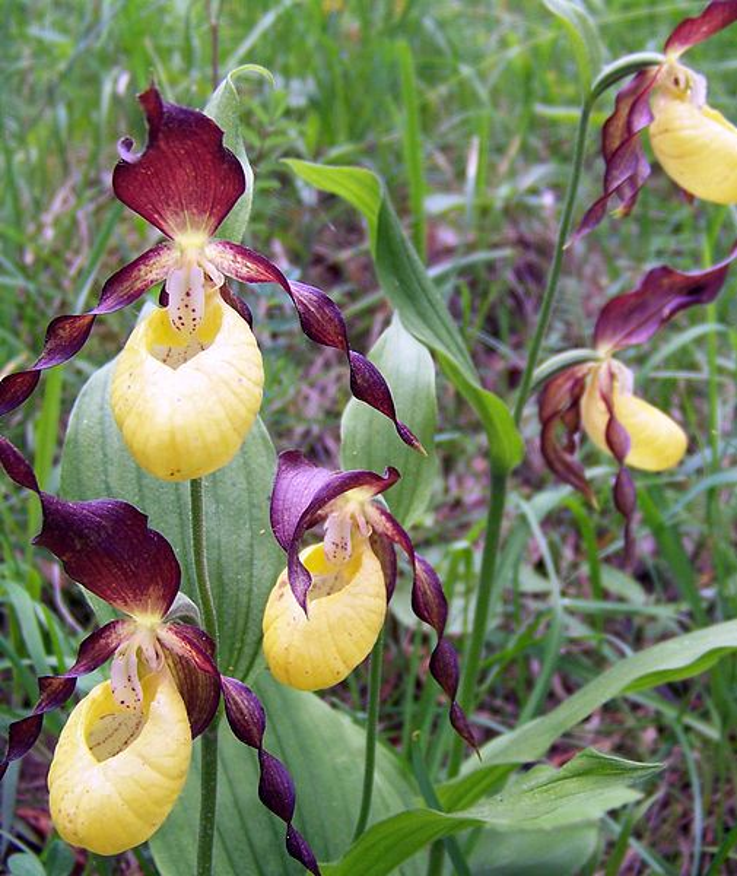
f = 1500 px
A straight line from the green leaf seen at 170,514 to the twisted dark petal seen at 431,616 would be 5.9 cm long.
A ruler laid along the twisted dark petal seen at 431,616 would read about 5.2 cm.
The camera's distance to the twisted dark petal seen at 431,616 comes out to 29.6 cm.
